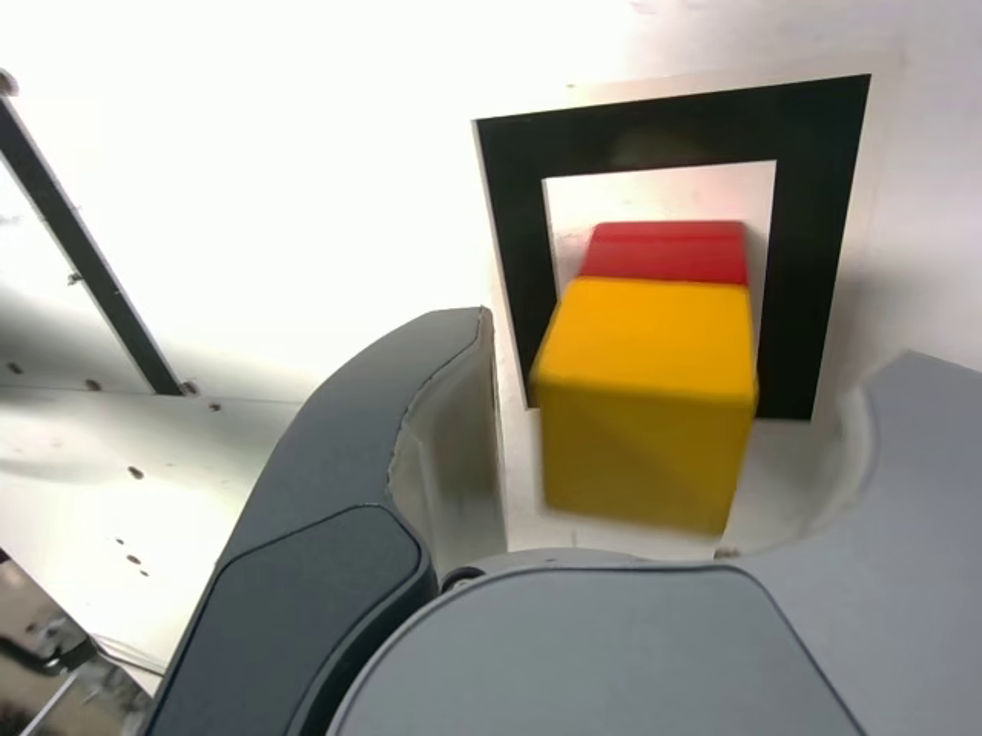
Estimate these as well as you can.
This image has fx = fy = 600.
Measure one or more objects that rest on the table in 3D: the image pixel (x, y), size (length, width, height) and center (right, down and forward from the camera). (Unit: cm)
1. red block: [680, 252]; [3.9, 0.4, 3.1]; [4.6, -3.3, 16.0] cm

